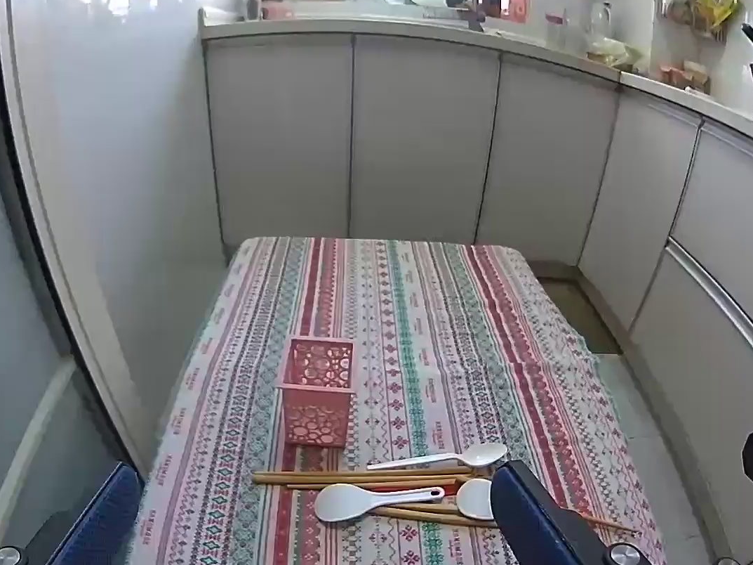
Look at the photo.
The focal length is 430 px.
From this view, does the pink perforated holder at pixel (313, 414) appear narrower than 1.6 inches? no
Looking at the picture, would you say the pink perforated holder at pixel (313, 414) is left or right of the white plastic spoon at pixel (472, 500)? left
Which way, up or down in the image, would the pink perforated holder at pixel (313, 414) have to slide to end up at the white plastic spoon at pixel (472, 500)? down
